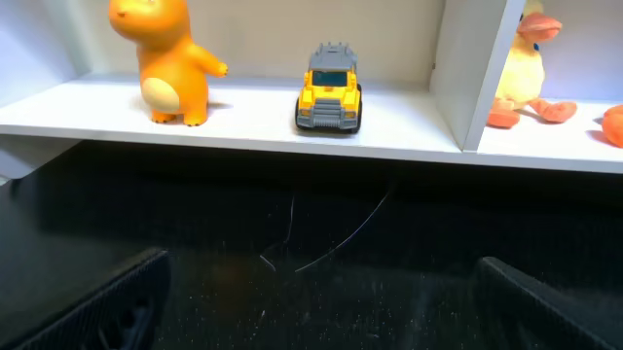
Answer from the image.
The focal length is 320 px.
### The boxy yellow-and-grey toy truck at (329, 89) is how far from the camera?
Estimated at 28.8 centimeters.

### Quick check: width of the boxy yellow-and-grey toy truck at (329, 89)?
Maybe 5.3 centimeters.

